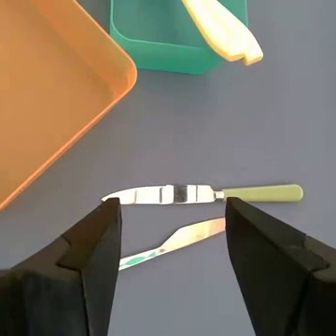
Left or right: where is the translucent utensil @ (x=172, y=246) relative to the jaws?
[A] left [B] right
B
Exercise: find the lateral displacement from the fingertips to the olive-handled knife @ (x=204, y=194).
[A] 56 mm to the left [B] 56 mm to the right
B
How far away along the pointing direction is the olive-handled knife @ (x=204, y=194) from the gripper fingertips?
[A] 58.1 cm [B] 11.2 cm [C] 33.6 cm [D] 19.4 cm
D
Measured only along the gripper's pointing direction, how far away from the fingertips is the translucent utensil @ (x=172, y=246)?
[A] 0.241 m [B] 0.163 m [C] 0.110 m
B
